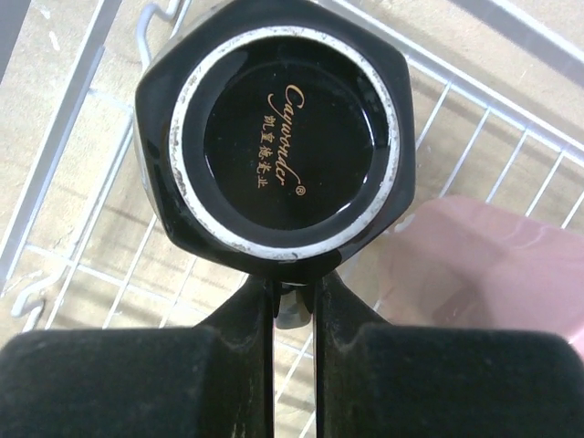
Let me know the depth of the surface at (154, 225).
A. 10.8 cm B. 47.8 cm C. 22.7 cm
C
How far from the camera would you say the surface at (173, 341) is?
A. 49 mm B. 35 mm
B
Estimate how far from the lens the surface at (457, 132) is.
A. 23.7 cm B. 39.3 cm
A
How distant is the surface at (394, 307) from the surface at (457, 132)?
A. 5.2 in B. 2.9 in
A
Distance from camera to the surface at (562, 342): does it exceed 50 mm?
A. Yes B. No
B
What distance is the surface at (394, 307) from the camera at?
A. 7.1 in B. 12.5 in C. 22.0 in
A
